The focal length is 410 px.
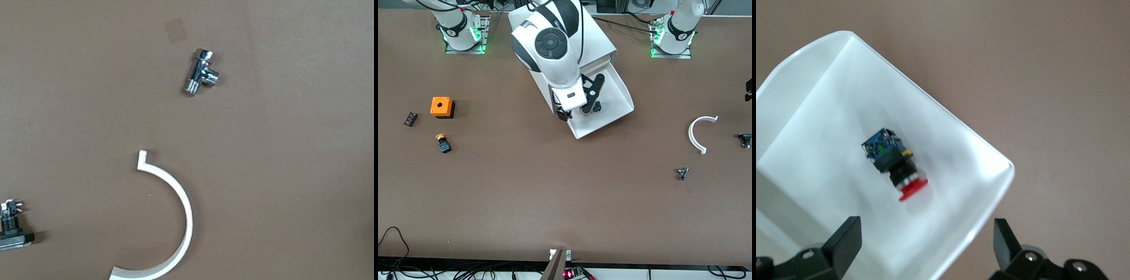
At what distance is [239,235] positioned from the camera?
22.18 inches

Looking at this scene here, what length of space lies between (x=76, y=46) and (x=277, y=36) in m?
0.272

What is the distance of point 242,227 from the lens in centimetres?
56.3

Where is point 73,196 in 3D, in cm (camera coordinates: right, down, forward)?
(-15.6, 7.8, 55.6)

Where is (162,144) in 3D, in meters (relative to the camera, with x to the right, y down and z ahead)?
(-0.034, 0.007, 0.556)

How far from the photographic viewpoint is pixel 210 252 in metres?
0.563

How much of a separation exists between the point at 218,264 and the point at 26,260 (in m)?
0.268

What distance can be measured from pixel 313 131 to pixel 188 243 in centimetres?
22.7

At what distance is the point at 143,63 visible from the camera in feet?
1.811

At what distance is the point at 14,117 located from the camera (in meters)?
0.550

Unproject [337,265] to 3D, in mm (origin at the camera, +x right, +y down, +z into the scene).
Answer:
(206, 173, 568)

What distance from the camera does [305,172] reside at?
562 millimetres

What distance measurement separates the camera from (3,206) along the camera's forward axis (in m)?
0.544

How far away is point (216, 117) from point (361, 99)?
0.196 m

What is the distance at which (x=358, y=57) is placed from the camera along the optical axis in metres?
0.559

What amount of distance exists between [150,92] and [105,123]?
0.243ft

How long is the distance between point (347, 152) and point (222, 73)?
0.198 meters

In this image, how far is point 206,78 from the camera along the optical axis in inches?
21.20
